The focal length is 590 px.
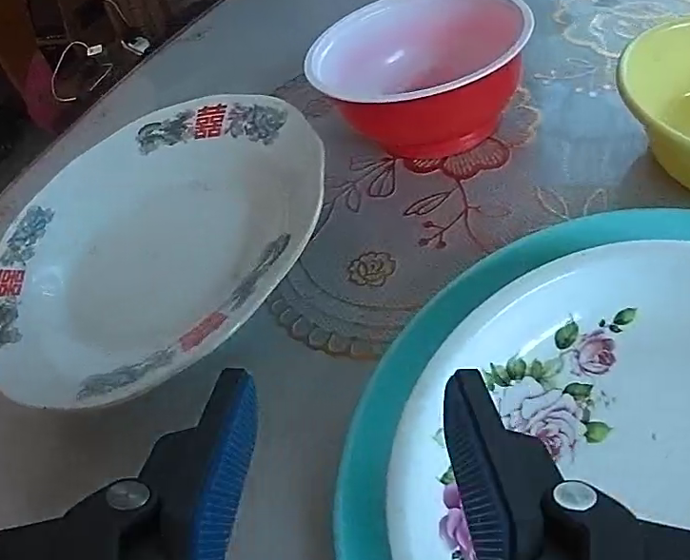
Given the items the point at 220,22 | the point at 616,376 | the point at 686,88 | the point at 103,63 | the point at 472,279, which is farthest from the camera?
the point at 103,63

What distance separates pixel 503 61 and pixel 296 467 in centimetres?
18.4

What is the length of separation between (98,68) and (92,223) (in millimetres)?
1630

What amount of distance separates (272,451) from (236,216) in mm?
127

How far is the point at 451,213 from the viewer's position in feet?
0.853

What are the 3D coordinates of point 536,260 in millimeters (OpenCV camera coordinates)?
(72, -7, 214)

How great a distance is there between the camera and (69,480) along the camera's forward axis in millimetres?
226

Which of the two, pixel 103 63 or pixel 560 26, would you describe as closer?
pixel 560 26

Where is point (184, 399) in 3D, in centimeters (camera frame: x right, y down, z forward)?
(-6.8, 5.1, 23.8)

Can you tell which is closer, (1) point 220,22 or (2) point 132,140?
(2) point 132,140

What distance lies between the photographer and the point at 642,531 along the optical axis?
7.0 centimetres

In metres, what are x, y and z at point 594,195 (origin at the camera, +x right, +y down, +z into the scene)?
(0.110, -0.036, 0.240)

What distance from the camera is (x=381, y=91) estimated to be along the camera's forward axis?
0.314 m

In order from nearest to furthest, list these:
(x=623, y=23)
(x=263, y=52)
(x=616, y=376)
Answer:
(x=616, y=376) < (x=623, y=23) < (x=263, y=52)

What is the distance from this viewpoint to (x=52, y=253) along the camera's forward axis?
301 mm

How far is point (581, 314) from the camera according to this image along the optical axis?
0.187 meters

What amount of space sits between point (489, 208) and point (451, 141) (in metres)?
0.040

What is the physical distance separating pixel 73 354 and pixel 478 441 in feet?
0.719

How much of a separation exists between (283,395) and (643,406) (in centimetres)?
13.2

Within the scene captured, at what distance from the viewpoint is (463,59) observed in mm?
304

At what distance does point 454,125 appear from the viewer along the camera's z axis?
256 mm

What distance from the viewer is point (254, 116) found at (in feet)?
0.978
